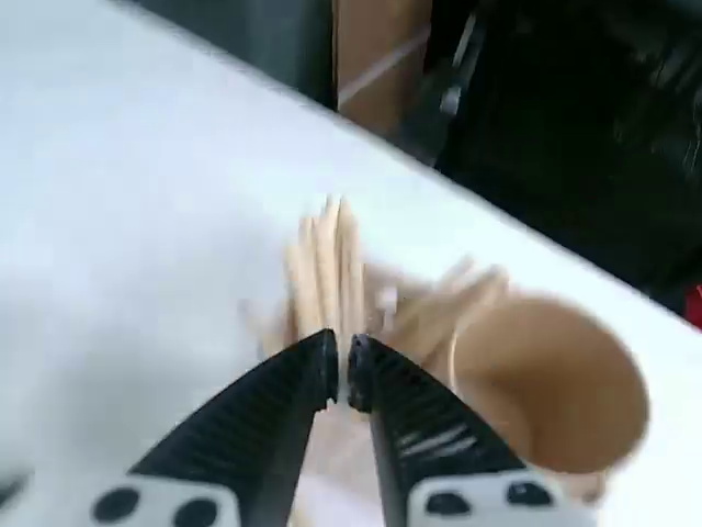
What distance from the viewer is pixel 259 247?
40.7cm

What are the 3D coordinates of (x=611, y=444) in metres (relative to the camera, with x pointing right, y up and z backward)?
(0.096, -0.069, -0.191)

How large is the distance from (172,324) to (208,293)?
35mm

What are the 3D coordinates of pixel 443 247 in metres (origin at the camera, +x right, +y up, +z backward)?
(0.073, 0.015, -0.438)

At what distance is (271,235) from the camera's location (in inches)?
16.39

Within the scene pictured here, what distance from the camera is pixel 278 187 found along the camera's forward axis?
1.462 feet

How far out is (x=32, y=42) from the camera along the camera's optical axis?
0.51 meters

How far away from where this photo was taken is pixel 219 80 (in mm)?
514

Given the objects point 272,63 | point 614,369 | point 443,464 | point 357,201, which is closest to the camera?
point 443,464

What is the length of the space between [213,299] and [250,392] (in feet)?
0.92

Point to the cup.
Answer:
(548, 374)

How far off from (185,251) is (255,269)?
56 mm

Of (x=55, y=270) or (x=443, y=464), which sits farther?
(x=55, y=270)

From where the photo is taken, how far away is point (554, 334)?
0.719 feet

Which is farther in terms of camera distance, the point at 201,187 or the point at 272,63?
the point at 272,63

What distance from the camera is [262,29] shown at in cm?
100.5

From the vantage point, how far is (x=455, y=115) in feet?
2.31

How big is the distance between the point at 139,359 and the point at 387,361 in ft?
0.90
